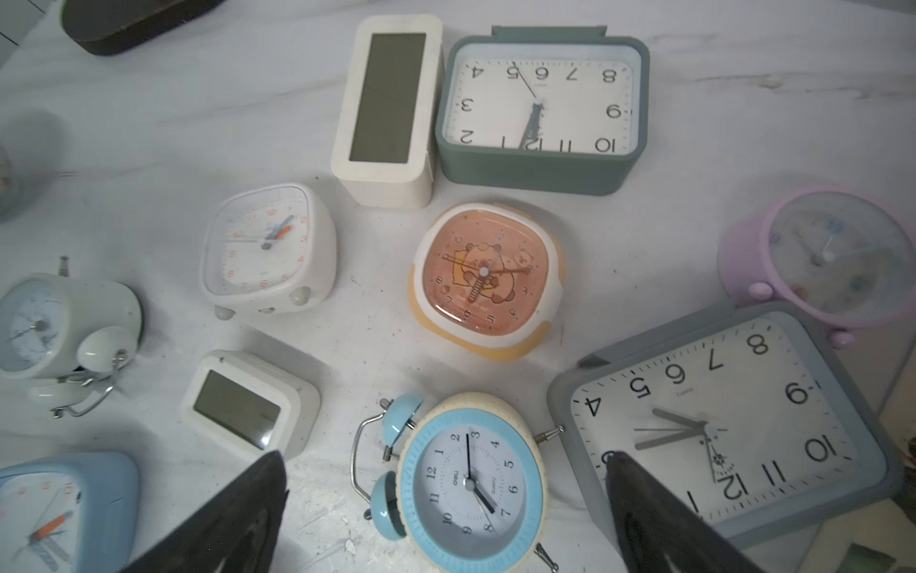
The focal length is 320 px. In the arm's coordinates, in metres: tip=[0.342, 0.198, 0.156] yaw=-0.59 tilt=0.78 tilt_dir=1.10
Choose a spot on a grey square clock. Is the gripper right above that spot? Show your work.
Grey square clock: at (724, 426)
Going straight down, the gripper lands at: (466, 434)
Offset right in the picture ≈ 0.143 m
Offset up in the picture ≈ 0.006 m
Picture right, in the arm's axes = (cos(yaw), sin(yaw)) = (cos(-0.59), sin(-0.59)) = (0.831, -0.556)
Picture up, in the arm's axes = (-sin(yaw), cos(yaw)) = (0.556, 0.831)
Move = offset right · picture right + offset up · picture up = 0.143 · (0.831, -0.556) + 0.006 · (0.556, 0.831) = (0.122, -0.075) m
Target = tip + move = (0.342, 0.198) + (0.122, -0.075) = (0.464, 0.123) m
Length of the move = √(0.122² + (-0.075)²) = 0.143 m
Lined up (within 0.02 m)? 0.143 ≥ 0.02, so no
